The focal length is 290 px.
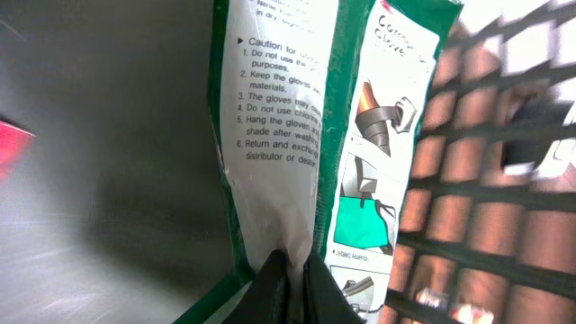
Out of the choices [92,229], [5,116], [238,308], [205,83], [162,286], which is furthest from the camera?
[205,83]

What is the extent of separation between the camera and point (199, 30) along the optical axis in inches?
8.04

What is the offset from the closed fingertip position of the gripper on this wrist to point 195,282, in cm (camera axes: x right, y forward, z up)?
(-6.3, 10.2, -4.7)

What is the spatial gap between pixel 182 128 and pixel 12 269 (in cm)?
11.3

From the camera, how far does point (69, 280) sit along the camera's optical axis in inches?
6.01

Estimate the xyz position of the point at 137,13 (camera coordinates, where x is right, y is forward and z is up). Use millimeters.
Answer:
(-97, 183, 94)

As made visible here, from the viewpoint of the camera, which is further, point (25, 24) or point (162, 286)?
point (162, 286)

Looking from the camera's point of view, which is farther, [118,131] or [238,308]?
[118,131]

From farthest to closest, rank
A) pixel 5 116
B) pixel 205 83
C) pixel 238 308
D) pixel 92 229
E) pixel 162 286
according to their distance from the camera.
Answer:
pixel 205 83
pixel 162 286
pixel 92 229
pixel 5 116
pixel 238 308

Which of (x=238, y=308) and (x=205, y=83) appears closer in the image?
(x=238, y=308)

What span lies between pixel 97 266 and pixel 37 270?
0.085 ft

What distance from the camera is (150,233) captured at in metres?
0.185

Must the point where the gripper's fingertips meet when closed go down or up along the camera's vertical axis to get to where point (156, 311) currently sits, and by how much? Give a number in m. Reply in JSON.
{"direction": "down", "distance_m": 0.059}

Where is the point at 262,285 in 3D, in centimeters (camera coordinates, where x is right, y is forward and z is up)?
(-0.7, 6.9, -2.9)

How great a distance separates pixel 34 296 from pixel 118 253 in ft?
0.130

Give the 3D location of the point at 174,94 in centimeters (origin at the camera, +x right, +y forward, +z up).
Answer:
(-7.8, 19.5, 4.6)

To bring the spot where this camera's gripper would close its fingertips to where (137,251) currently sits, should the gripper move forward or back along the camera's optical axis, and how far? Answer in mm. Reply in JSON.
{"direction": "forward", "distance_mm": 85}

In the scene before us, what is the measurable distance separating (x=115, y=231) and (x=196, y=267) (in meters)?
0.057

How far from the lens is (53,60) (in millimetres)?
154

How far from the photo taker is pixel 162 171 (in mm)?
190

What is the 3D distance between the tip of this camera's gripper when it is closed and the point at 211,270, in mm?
128

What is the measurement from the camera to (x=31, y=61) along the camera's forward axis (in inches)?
5.82

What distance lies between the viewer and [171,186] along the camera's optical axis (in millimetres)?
193

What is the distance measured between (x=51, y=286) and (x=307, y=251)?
14.5 cm

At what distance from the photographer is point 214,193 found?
208 millimetres

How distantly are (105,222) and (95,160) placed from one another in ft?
0.120

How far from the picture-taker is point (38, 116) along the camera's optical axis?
14.8 centimetres
